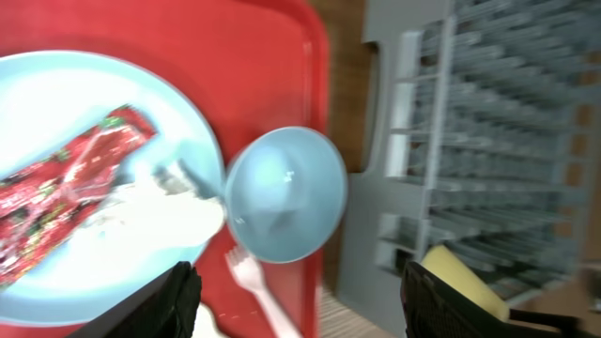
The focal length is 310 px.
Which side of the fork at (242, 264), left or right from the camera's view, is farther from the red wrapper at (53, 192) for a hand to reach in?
right
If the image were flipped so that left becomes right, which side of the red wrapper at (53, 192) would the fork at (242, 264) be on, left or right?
left
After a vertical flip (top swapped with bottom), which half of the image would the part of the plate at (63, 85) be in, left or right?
left
